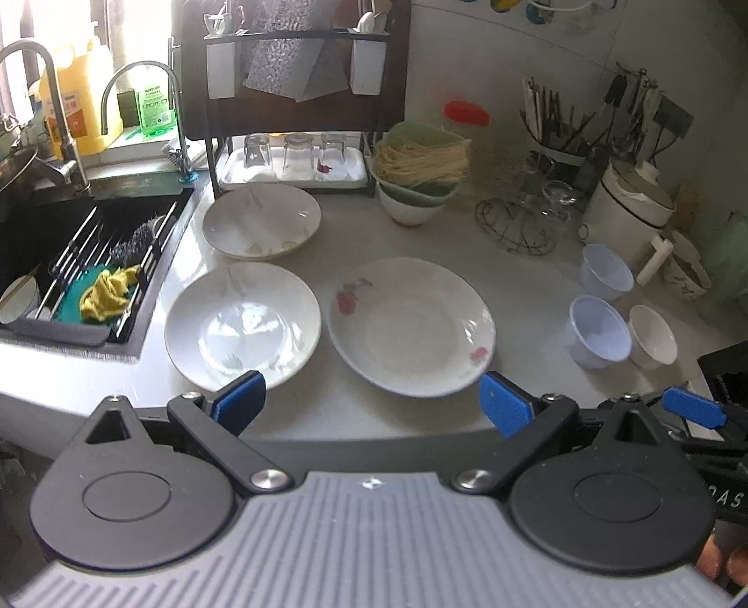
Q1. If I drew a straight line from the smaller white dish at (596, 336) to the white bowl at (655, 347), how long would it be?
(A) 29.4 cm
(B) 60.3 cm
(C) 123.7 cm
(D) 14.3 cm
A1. D

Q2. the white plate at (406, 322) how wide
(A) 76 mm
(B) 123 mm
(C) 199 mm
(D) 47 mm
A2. C

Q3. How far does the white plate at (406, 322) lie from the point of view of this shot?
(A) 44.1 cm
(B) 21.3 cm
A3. A

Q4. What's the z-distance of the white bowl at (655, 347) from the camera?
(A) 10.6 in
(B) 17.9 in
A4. B

